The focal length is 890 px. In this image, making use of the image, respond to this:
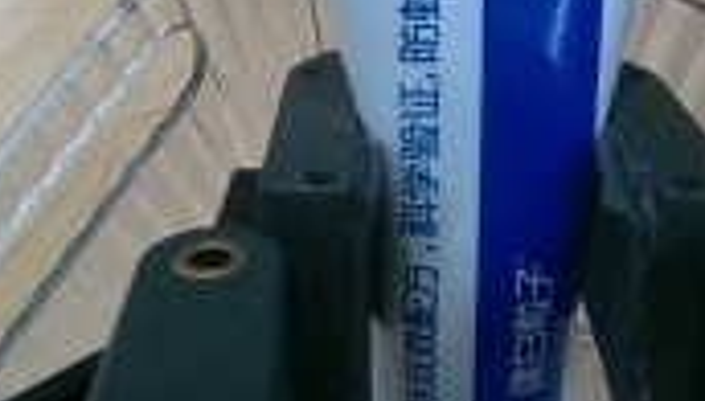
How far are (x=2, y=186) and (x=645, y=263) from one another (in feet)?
0.603

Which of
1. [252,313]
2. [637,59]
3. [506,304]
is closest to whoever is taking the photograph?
[252,313]

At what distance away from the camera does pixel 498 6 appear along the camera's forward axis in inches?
3.27

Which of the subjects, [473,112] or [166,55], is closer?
[473,112]

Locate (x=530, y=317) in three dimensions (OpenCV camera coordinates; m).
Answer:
(0.018, 0.012, 0.091)

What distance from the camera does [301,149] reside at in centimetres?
8.7

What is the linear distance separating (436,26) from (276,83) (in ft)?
0.492

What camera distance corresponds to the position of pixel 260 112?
0.228 m

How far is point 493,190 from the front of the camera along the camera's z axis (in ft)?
0.288

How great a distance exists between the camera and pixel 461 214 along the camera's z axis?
0.089 m

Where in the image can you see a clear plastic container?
(157, 87)

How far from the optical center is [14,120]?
232 mm

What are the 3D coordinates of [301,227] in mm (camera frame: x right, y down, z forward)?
(-4, 2, 81)

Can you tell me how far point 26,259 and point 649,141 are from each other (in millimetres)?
168

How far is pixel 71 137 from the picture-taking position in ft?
0.752

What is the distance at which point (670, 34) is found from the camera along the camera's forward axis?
22.9cm

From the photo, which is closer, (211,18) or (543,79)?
(543,79)
